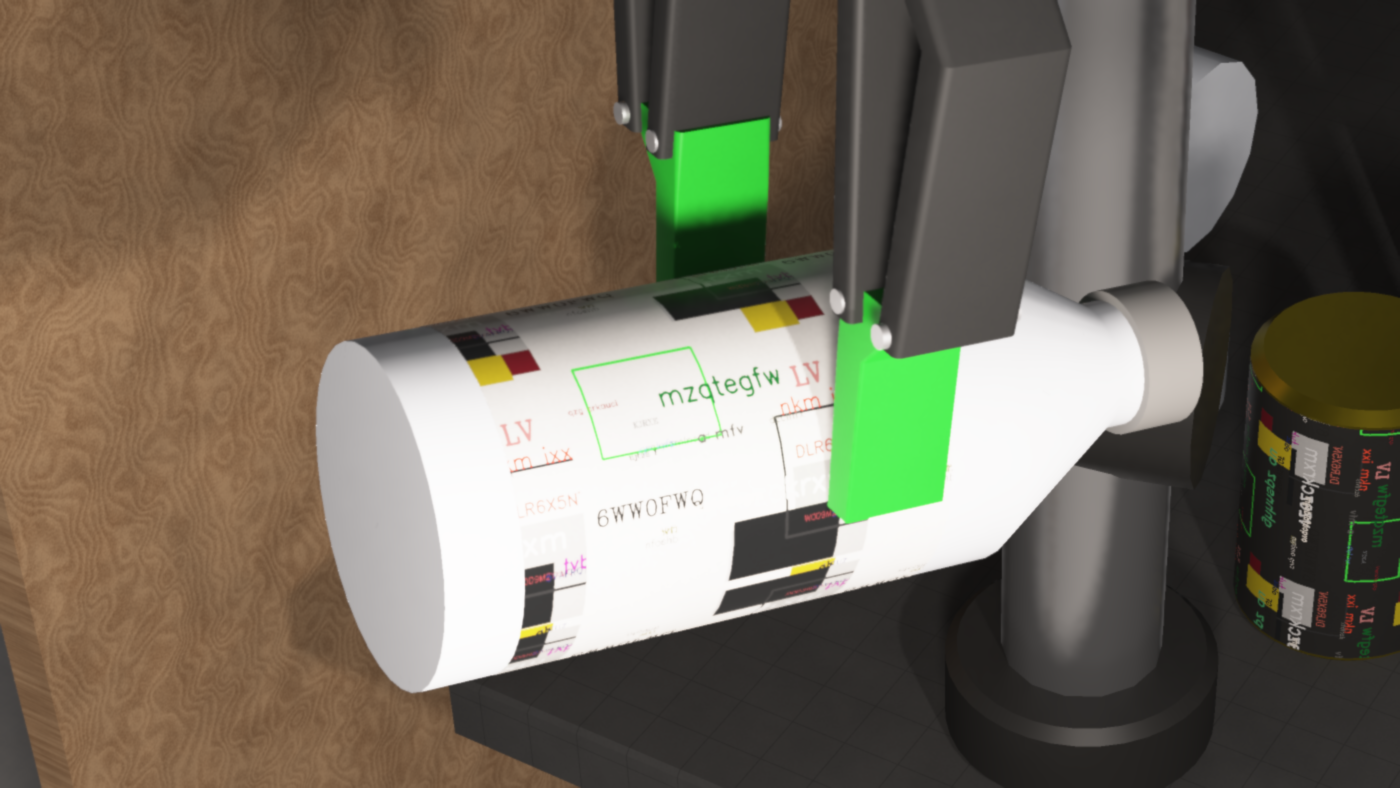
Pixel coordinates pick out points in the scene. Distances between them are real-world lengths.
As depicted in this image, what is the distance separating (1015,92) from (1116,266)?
1.312ft

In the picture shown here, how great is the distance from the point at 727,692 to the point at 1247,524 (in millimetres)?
188

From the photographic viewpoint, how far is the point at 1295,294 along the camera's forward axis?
1.240 m

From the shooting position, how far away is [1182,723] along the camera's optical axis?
3.304 ft

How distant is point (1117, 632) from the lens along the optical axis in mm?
996

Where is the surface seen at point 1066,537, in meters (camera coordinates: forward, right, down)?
(0.971, 0.115, 0.045)

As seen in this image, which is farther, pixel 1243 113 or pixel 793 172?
pixel 793 172

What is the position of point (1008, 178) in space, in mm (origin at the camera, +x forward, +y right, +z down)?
(520, 52, -36)

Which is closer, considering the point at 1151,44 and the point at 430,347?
the point at 430,347

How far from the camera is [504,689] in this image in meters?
1.078

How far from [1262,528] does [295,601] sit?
0.482 metres

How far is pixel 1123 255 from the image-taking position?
0.901 meters

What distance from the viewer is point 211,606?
130.5 cm

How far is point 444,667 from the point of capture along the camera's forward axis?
1.823 feet

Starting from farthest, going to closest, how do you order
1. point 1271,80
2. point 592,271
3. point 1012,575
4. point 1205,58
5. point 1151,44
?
point 592,271 → point 1271,80 → point 1205,58 → point 1012,575 → point 1151,44

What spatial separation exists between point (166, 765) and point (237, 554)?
95 millimetres

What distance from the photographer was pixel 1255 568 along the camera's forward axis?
1.065 m

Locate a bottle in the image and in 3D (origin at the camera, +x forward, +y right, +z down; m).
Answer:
(684,459), at (0.559, -0.003, 0.012)
